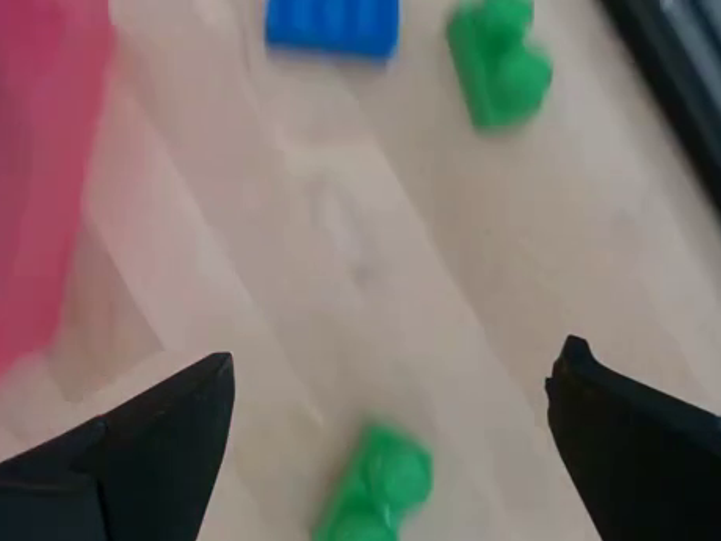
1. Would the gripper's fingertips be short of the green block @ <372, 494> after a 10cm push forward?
No
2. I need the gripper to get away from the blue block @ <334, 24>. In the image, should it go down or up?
Down
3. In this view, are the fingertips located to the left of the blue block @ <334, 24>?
No
